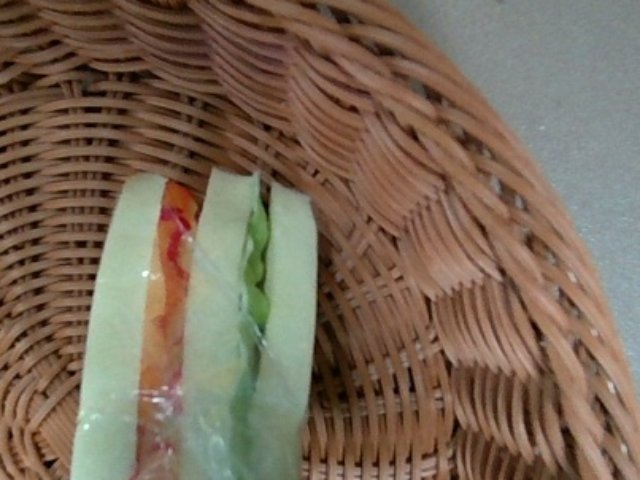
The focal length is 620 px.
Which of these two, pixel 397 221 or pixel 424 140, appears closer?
pixel 424 140

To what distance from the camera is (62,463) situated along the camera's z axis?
198 millimetres

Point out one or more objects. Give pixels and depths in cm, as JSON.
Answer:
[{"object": "sandwich", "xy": [196, 394], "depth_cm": 11.7}]

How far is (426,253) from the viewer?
0.524ft

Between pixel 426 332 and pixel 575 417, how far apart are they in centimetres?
4.5

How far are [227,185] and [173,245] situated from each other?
0.85 inches

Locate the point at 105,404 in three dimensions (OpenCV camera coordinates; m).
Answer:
(-0.041, 0.031, 0.115)

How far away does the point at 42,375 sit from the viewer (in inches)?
7.77

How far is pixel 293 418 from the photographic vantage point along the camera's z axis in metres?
0.124

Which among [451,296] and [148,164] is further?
[148,164]

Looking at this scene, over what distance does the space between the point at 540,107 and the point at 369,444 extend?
0.107 meters

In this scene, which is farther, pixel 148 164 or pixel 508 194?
pixel 148 164

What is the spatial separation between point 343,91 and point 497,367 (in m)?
0.077

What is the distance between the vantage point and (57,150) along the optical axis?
0.183m

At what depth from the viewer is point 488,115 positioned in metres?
0.133

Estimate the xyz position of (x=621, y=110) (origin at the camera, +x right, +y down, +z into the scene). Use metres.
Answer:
(0.080, -0.035, 0.168)

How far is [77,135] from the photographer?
0.181 metres

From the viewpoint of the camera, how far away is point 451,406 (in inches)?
6.75
